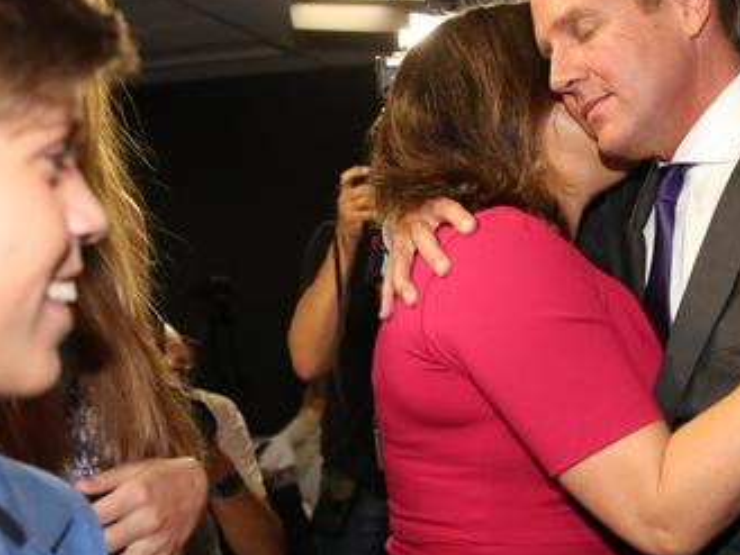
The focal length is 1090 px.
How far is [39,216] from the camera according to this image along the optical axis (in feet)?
2.05

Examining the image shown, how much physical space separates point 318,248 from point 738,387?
5.80ft

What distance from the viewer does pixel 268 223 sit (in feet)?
25.0

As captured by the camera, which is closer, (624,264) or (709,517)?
(709,517)

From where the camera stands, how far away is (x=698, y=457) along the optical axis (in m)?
1.08

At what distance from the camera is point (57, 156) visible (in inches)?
25.9

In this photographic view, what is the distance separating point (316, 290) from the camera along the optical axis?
254 cm

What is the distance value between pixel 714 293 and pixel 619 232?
0.52m

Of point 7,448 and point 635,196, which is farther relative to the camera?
point 635,196

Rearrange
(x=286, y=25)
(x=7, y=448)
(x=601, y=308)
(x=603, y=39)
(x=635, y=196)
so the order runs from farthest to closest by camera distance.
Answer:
(x=286, y=25)
(x=635, y=196)
(x=603, y=39)
(x=601, y=308)
(x=7, y=448)

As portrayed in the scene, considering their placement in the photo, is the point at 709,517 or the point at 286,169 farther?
the point at 286,169

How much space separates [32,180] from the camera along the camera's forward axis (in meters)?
0.63

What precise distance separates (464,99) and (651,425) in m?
0.52

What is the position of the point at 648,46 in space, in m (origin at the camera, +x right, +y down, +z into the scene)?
(0.38, -0.31, 1.46)

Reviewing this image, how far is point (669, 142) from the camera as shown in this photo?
1.48 m

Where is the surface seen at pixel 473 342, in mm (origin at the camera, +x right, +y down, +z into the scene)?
(116, 73, 1202)

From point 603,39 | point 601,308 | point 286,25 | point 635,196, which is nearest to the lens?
point 601,308

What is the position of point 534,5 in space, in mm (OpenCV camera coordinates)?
(233, -382, 1546)

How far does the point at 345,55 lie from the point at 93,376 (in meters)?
5.98

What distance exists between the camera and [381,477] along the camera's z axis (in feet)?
8.12

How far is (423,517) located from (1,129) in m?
0.85

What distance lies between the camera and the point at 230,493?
1952mm

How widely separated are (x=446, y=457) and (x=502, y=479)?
0.07 metres
